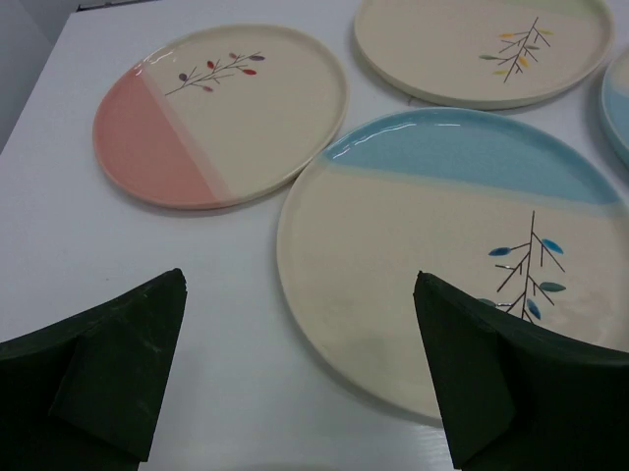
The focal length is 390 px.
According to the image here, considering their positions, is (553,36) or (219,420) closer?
(219,420)

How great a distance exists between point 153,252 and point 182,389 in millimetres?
95

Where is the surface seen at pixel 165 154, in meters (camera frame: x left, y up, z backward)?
(0.120, 0.064, -0.301)

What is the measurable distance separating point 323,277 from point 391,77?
0.179 meters

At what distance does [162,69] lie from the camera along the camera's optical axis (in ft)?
1.198

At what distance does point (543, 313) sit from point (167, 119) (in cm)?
30.9

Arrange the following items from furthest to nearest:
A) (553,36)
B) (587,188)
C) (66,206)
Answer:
(553,36), (66,206), (587,188)

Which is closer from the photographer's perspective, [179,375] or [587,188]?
[179,375]

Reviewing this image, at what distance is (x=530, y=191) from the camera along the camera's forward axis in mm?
249

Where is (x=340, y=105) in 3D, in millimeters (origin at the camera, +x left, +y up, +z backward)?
(-18, 105, -309)

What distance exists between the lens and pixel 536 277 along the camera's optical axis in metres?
0.218

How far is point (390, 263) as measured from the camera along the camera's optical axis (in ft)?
0.764

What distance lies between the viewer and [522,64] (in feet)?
1.026

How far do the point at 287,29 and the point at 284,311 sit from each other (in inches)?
11.16

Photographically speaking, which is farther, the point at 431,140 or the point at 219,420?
the point at 431,140

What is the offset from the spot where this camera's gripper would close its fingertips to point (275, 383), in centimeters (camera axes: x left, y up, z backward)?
(1.6, -6.0, -5.6)

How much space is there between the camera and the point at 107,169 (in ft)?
0.961

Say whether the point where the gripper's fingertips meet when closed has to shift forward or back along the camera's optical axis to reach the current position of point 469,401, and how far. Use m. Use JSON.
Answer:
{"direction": "back", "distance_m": 0.049}

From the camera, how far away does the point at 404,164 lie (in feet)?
0.892

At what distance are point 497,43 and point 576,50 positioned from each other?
6.1 cm

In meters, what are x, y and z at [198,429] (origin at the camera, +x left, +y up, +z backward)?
(0.062, -0.100, -0.198)

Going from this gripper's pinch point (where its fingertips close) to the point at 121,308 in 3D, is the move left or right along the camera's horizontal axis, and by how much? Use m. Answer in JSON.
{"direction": "left", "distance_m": 0.048}

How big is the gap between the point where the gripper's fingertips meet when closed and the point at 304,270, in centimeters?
8.8

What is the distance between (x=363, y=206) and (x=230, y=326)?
0.114 metres

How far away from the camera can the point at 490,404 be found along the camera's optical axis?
88mm

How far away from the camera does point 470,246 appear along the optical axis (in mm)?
233

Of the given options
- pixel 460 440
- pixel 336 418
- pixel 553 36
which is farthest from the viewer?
pixel 553 36
